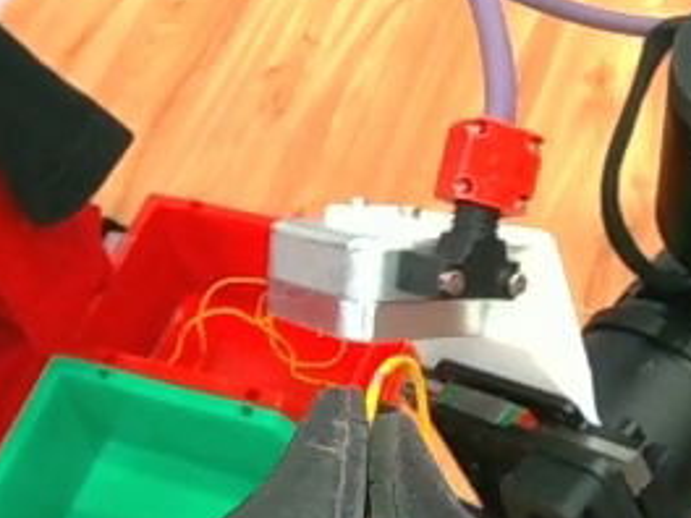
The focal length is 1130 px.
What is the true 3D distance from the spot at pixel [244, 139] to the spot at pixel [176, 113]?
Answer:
Around 6.5 centimetres
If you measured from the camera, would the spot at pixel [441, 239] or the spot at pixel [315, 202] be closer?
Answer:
The spot at pixel [441, 239]
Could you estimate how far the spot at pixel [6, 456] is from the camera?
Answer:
Around 60.1 centimetres
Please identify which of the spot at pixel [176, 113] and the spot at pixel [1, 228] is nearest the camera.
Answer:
The spot at pixel [1, 228]
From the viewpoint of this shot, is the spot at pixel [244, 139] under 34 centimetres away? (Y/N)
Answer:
N
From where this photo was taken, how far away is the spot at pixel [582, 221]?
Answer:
Around 72.3 centimetres
